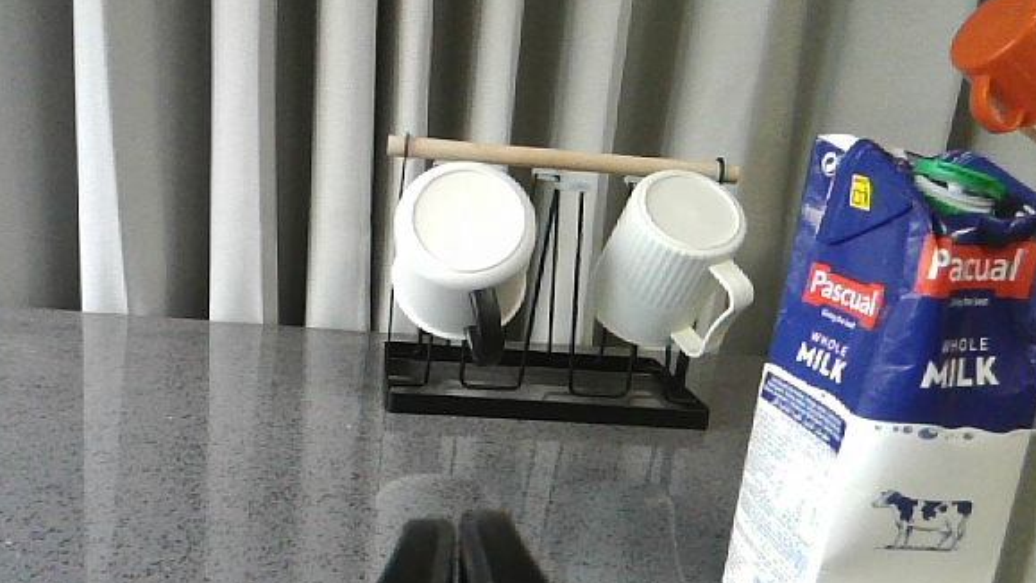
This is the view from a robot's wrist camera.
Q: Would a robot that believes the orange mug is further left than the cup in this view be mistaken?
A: Yes.
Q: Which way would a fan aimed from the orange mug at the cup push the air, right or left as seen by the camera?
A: Left.
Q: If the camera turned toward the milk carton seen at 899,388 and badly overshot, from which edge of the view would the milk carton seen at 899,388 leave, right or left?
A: Left.
